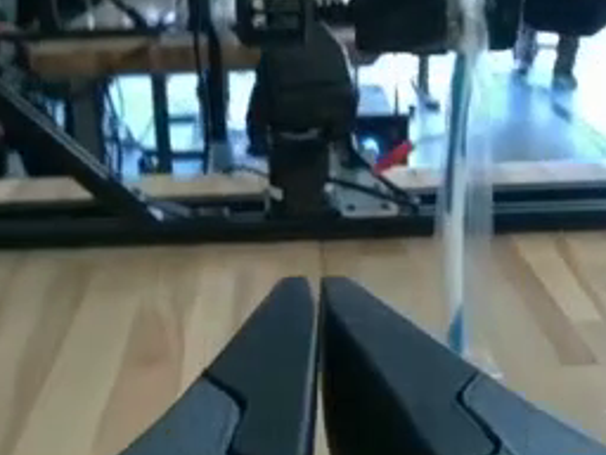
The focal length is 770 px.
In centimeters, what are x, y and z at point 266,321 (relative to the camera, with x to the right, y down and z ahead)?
(-0.4, 1.1, 8.9)

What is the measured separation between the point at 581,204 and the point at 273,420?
2.212 ft

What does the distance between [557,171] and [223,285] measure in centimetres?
39.1

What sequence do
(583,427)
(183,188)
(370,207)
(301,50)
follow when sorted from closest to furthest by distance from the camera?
(583,427) < (301,50) < (370,207) < (183,188)

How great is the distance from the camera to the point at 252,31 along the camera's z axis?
35.8 cm

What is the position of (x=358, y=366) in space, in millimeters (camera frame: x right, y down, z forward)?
(6, 15, 84)

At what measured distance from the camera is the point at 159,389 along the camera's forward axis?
476 mm

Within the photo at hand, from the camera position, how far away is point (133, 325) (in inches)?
21.60

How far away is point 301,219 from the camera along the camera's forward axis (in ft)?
2.206

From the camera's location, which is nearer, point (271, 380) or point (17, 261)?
point (271, 380)

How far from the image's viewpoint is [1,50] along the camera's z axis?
1.688m

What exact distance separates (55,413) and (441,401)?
42.7 centimetres

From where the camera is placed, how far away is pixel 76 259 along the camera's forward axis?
0.652 m

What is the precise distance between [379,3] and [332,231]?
35.8cm

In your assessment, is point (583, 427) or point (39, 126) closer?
point (583, 427)

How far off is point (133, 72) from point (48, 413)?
4.190 feet

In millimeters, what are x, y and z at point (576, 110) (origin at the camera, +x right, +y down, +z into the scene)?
(1320, -573, 3796)

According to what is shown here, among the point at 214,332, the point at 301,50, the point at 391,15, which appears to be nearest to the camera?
the point at 391,15

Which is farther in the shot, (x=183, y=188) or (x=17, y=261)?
(x=183, y=188)

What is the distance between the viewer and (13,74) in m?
1.657

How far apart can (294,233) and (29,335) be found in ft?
0.788

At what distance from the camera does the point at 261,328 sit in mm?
87

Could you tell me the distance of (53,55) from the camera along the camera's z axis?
1.612 meters
